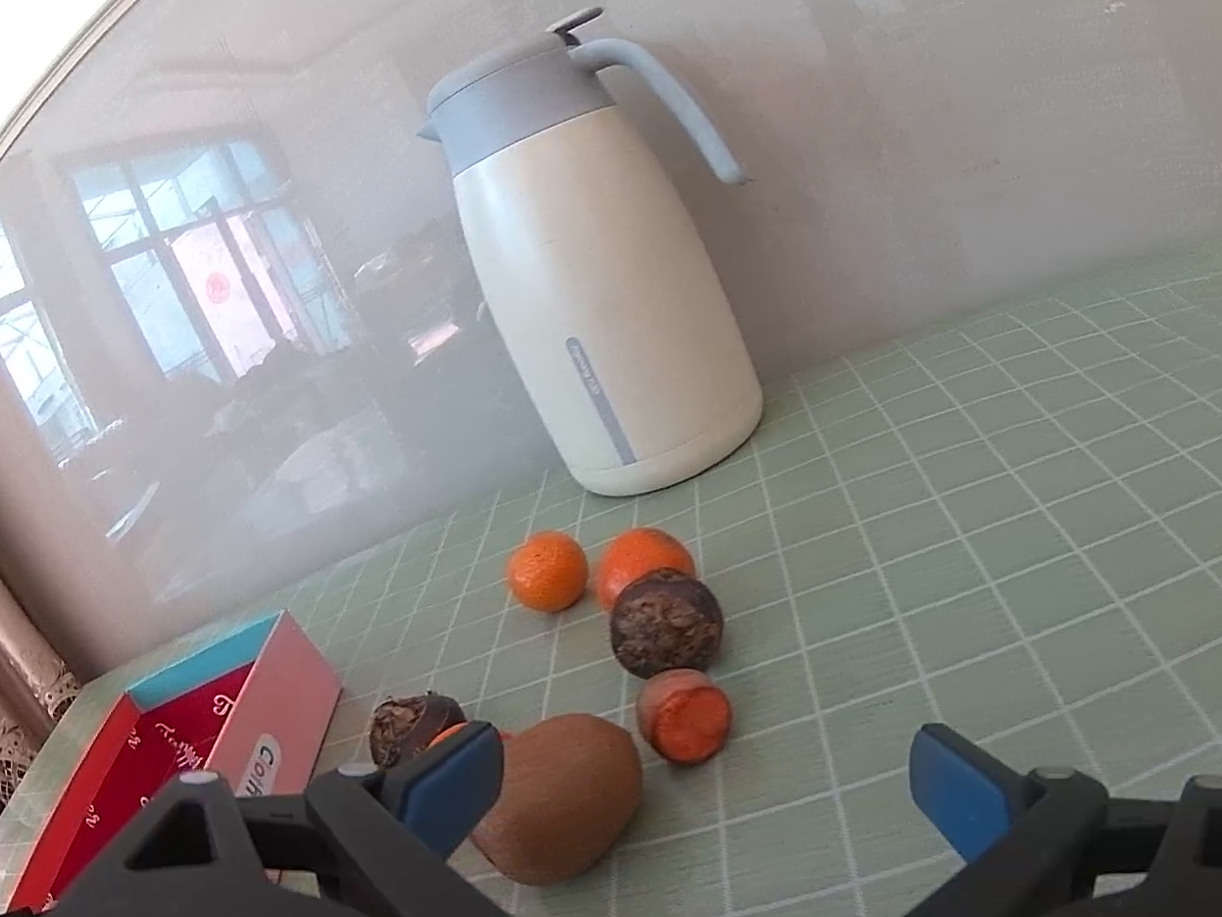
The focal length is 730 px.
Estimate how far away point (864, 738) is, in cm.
22.6
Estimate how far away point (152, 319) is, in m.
0.46
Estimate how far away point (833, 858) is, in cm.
19.4
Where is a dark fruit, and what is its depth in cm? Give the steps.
Pixel: (668, 622)
Edges: (610, 630), (721, 613)
Size in the image = sqrt((721 - 610)^2 + (630 - 613)^2) = 112 px
Real size ≈ 4.2 cm
Distance from the camera = focal length * real size / size in the image = 730 * 4.2 / 112 = 27.4 cm
